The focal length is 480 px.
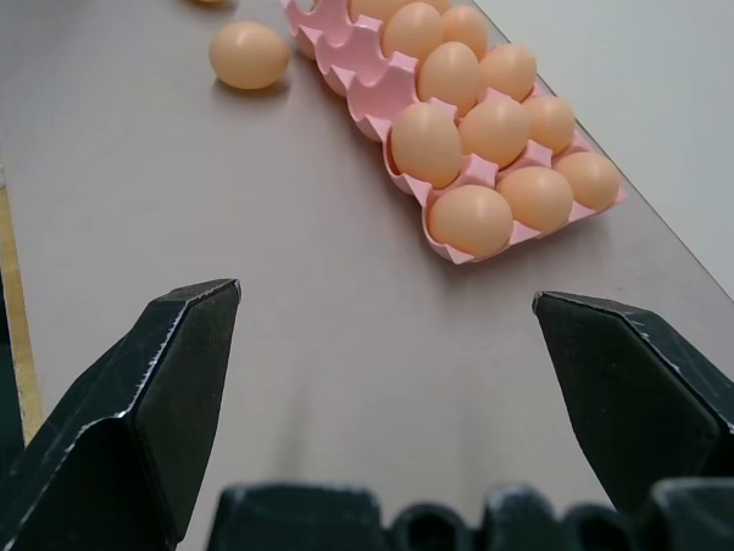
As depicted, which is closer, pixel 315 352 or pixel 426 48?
pixel 315 352

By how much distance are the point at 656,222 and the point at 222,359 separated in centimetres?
33.1

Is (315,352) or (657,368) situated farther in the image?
(315,352)

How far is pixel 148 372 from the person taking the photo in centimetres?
6.1

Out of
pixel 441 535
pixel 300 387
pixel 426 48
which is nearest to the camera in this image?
pixel 441 535

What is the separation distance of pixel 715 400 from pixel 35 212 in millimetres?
282

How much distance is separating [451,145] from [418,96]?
0.06 metres

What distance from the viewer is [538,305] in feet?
0.34

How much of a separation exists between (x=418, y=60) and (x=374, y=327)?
179 mm

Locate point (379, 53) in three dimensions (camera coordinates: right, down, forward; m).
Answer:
(0.008, -0.144, 0.310)

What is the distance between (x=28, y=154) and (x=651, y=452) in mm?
311

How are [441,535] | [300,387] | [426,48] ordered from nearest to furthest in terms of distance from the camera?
[441,535] < [300,387] < [426,48]

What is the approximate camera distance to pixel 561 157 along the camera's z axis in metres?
0.30

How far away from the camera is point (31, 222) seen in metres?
0.24

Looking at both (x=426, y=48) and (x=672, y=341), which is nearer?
(x=672, y=341)

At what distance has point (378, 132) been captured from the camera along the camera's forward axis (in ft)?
0.90

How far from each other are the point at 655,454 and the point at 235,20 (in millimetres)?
389

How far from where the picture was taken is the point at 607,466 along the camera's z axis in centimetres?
8.0

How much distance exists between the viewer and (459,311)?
0.26 metres

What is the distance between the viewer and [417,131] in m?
0.26

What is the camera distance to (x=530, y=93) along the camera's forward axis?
32.5cm

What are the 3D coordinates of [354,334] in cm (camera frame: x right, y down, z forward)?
(-0.6, 2.9, 23.4)

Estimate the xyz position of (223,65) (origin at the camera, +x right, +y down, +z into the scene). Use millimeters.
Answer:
(-86, -127, 285)
